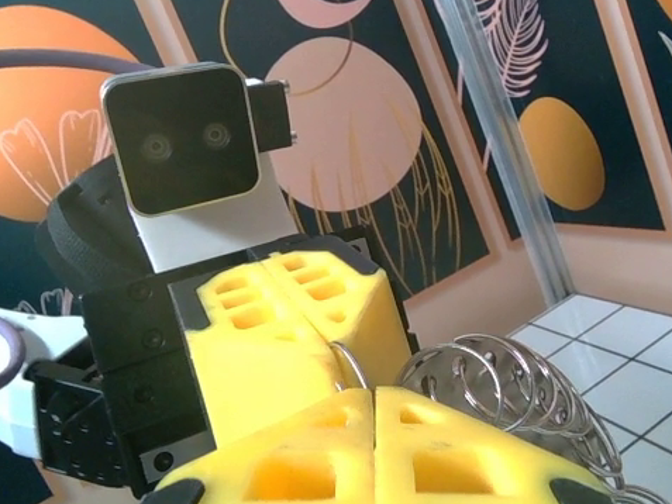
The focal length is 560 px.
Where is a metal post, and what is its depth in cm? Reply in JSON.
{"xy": [476, 83], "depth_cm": 87.4}
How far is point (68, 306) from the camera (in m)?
0.697
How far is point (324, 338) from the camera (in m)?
0.114
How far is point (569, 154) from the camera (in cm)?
80.7
